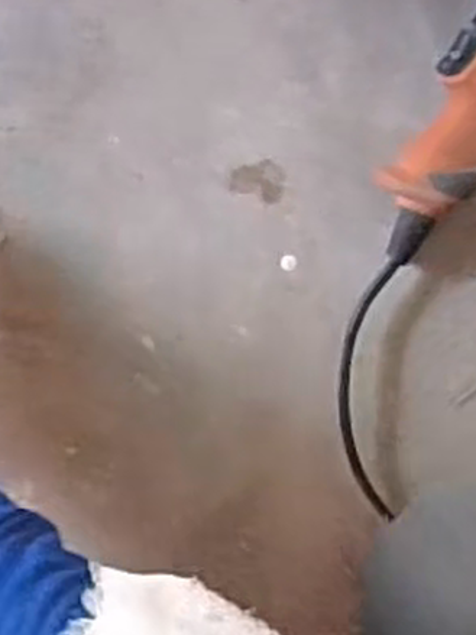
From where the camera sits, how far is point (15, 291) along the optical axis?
60.0 centimetres

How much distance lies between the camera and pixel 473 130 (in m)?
0.574

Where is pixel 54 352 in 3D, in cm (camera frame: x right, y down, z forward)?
(-9.9, 1.9, 60.7)

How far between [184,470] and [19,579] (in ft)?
0.644

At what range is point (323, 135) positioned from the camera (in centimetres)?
60.8

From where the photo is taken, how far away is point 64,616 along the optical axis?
41.0 cm

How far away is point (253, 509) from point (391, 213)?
17.5 centimetres

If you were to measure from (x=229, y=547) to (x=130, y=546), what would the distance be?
0.172 feet

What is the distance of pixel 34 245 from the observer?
0.597 meters

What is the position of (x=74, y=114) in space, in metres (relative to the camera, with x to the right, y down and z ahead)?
(-0.086, -0.107, 0.587)

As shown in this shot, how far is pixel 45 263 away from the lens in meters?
0.600

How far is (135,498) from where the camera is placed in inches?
24.06

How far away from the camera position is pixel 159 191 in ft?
1.956

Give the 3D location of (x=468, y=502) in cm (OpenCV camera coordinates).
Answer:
(10.9, 8.7, 55.8)

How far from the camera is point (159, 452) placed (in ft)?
2.006

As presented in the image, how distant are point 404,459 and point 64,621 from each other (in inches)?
10.69

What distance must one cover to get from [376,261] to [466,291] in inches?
1.97

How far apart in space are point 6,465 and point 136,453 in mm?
71
